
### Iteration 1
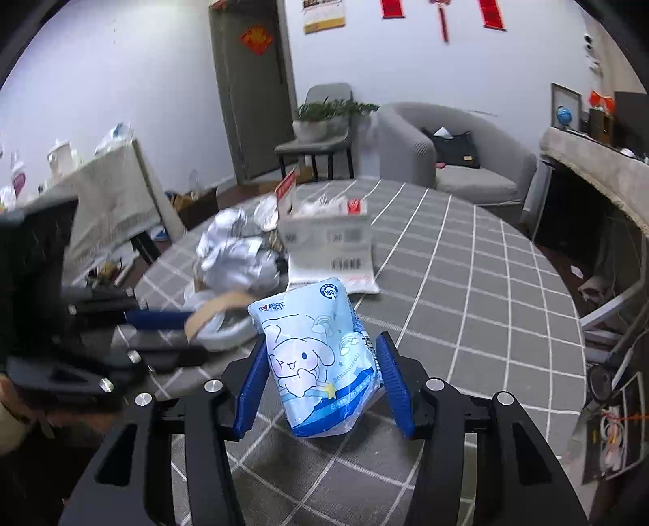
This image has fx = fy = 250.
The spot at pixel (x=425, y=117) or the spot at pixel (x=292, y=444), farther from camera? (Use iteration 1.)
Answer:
spot at pixel (x=425, y=117)

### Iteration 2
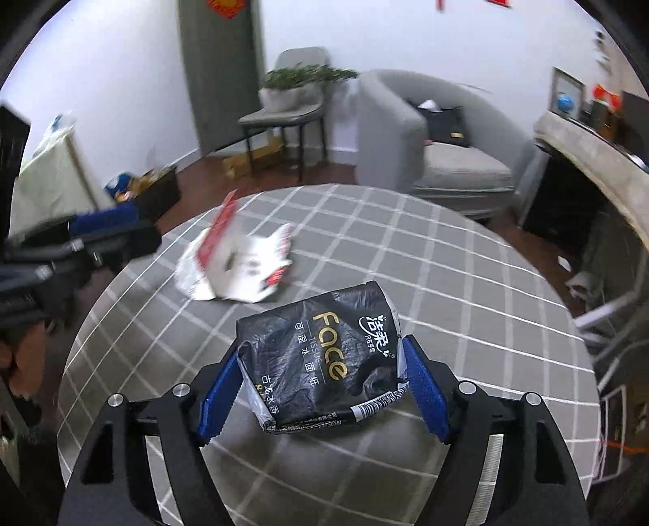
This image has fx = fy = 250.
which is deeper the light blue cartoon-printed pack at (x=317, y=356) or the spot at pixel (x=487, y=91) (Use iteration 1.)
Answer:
spot at pixel (x=487, y=91)
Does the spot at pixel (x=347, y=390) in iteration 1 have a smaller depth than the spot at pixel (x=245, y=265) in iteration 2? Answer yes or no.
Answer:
Yes
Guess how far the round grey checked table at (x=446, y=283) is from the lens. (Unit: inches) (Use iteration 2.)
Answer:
7
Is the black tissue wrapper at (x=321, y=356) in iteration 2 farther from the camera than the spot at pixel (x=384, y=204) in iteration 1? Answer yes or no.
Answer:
No
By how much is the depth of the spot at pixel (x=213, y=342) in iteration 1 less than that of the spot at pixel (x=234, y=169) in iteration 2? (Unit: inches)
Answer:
51
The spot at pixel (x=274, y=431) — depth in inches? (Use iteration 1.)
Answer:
5
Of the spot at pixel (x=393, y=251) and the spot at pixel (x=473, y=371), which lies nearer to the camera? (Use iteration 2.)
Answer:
spot at pixel (x=473, y=371)
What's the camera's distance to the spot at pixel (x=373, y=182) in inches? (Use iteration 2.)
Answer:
37
